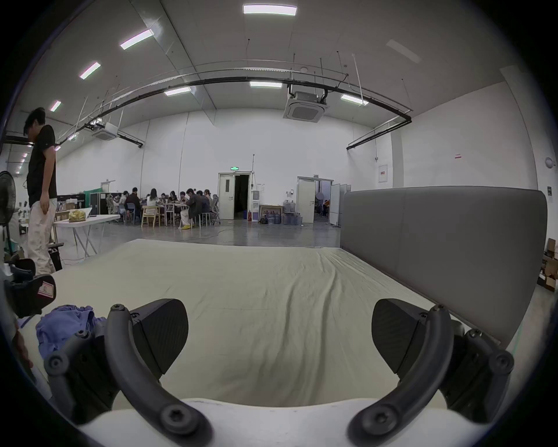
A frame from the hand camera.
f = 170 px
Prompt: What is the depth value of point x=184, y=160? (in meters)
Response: Approximately 6.504 meters.

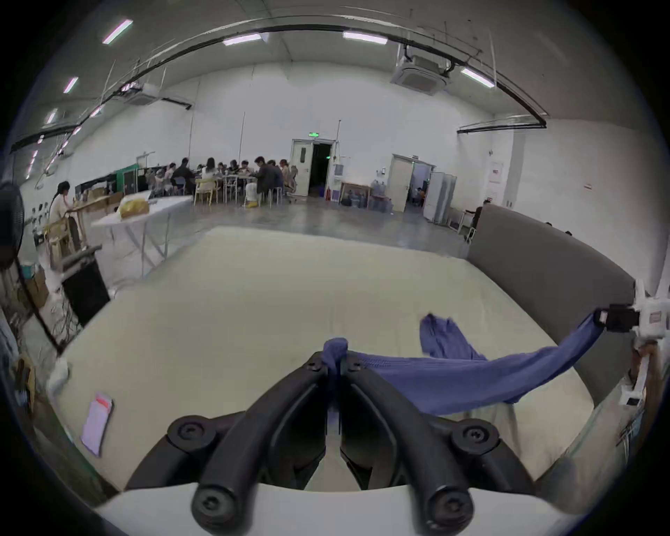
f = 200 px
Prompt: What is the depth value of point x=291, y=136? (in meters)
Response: Approximately 5.767 meters.

